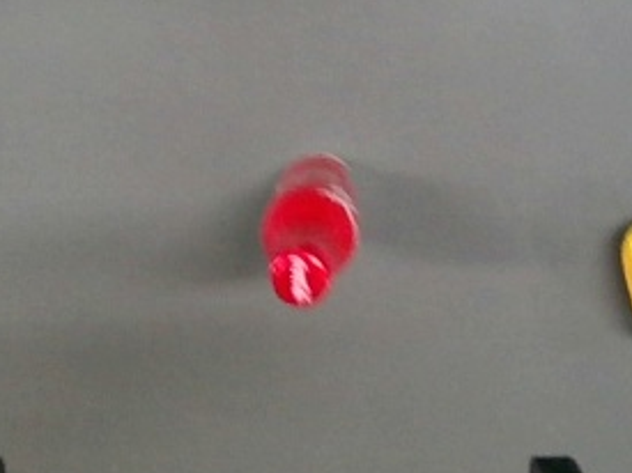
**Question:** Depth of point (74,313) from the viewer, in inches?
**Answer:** Point (74,313) sits about 24.1 inches away.

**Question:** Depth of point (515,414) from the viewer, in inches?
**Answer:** Point (515,414) sits about 24.3 inches away.

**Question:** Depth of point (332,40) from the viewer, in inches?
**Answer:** Point (332,40) sits about 21.9 inches away.

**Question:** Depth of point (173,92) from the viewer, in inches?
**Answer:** Point (173,92) sits about 22.4 inches away.

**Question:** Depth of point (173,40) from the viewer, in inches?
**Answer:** Point (173,40) sits about 22.1 inches away.

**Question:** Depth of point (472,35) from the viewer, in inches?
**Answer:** Point (472,35) sits about 21.7 inches away.

